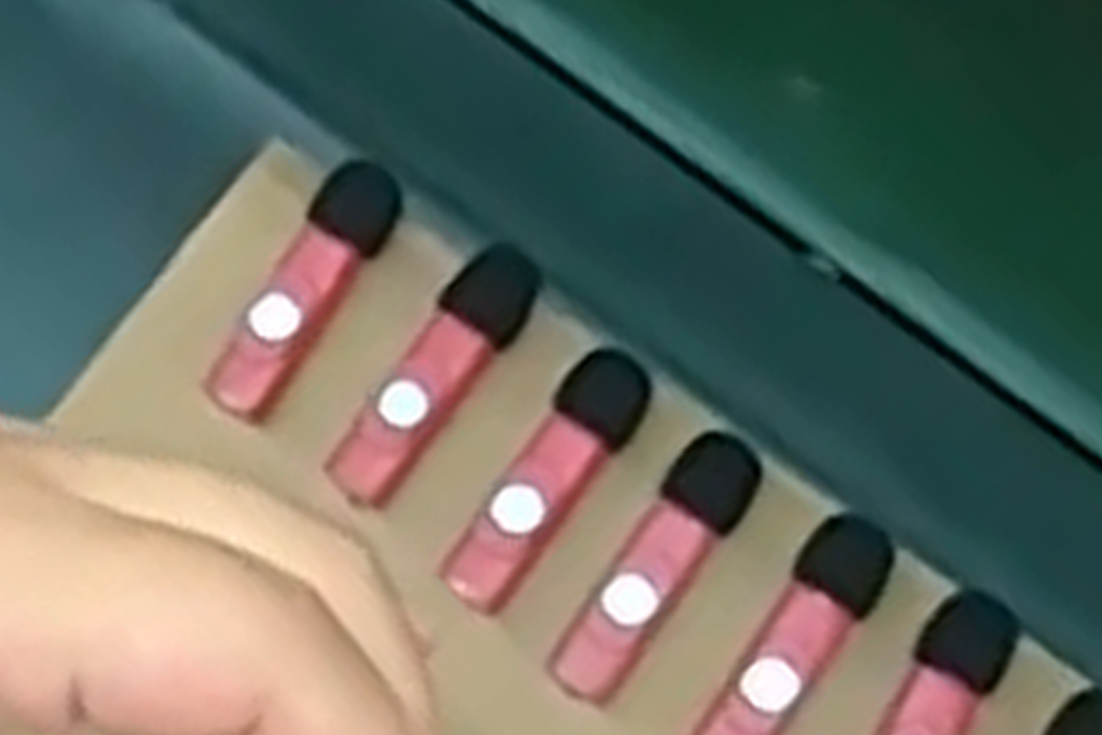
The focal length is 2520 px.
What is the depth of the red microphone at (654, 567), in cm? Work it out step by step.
Edges: (741, 440), (572, 694)
Physical size parallel to the image plane ≈ 6.7 cm
Size in the image = √((741 − 572)² + (694 − 440)²) = 305 px
Distance from the camera = focal length × physical size / size in the image = 2520 × 6.7 / 305 = 55.4 cm
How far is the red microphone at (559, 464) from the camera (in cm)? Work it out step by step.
Edges: (630, 358), (467, 603)
Physical size parallel to the image plane ≈ 6.6 cm
Size in the image = √((630 − 467)² + (603 − 358)²) = 294 px
Distance from the camera = focal length × physical size / size in the image = 2520 × 6.6 / 294 = 56.6 cm
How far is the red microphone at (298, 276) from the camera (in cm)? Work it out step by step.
Edges: (383, 169), (228, 412)
Physical size parallel to the image plane ≈ 6.6 cm
Size in the image = √((383 − 228)² + (412 − 169)²) = 288 px
Distance from the camera = focal length × physical size / size in the image = 2520 × 6.6 / 288 = 57.8 cm
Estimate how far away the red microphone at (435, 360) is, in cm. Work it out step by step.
Edges: (525, 256), (340, 492)
Physical size parallel to the image plane ≈ 6.8 cm
Size in the image = √((525 − 340)² + (492 − 256)²) = 300 px
Distance from the camera = focal length × physical size / size in the image = 2520 × 6.8 / 300 = 57.1 cm
